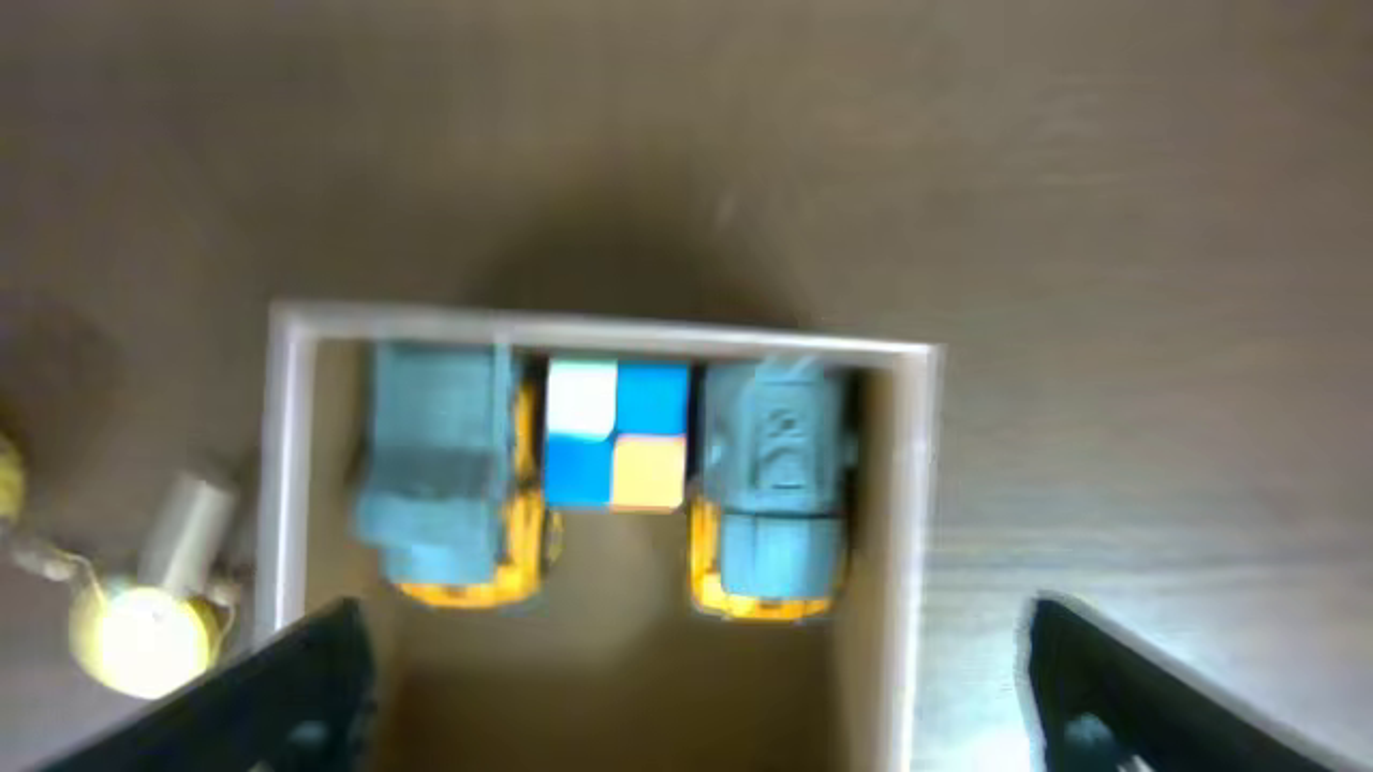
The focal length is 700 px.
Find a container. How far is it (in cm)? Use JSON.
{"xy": [593, 678], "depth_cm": 30.5}
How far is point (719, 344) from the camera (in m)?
0.217
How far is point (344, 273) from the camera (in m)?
0.313
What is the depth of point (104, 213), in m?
0.316
